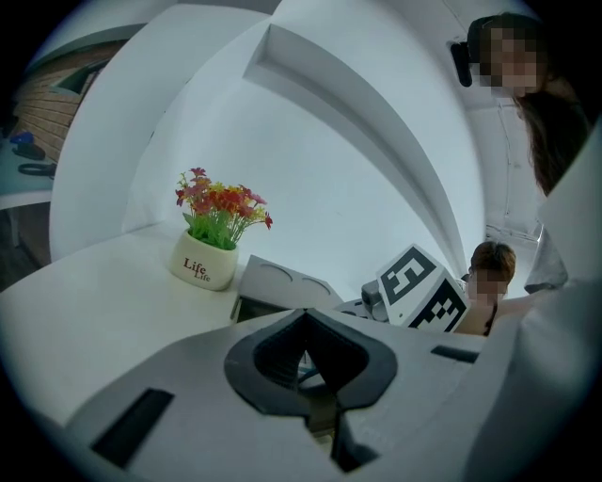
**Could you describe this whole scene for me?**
A fisheye view looks past a black and grey gripper toward a white table and a pale wall with a recessed niche. On the table are a cream pot of red, pink and yellow flowers and some grey and white items, including a piece with black-and-white square markers. Two people with blurred faces are at the right, and part of a brick-patterned wall shows at the far left.

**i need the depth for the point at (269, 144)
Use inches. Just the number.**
16.5

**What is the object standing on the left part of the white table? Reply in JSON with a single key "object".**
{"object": "potted flowers"}

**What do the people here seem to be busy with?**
Possibly testing or demonstrating a gripper

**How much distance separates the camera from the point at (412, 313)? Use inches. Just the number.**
3.2

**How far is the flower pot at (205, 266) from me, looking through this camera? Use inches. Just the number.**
8.2

